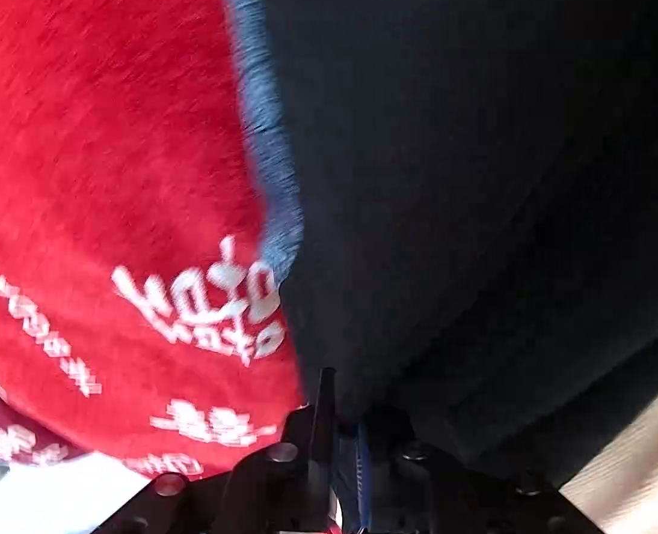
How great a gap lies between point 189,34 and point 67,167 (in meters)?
0.117

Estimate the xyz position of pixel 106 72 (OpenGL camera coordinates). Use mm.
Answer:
(-126, 110, -160)

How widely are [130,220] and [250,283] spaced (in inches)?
4.62

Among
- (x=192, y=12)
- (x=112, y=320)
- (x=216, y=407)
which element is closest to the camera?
(x=192, y=12)

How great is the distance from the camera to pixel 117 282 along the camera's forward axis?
0.897 ft

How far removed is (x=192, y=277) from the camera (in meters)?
0.286

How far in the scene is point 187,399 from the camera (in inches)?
18.29

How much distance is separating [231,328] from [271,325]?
40 millimetres

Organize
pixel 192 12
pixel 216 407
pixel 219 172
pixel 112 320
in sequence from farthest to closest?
pixel 216 407
pixel 112 320
pixel 219 172
pixel 192 12

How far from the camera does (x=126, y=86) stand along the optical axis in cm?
17.0

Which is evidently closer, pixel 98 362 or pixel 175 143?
pixel 175 143

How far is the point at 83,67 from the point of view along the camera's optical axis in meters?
0.152

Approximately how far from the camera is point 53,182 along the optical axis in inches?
7.76

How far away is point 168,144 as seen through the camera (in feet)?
0.672

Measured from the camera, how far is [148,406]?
472 mm

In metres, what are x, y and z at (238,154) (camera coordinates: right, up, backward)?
(-0.059, 0.073, -0.227)

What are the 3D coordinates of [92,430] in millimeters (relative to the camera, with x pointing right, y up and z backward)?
(-417, -278, -505)

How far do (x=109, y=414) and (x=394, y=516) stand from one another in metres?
0.577

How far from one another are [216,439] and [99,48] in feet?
2.033

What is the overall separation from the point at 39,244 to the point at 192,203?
0.141m

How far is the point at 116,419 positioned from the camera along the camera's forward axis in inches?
19.31

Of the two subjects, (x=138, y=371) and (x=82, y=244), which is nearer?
(x=82, y=244)

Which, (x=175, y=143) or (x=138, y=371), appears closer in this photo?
(x=175, y=143)
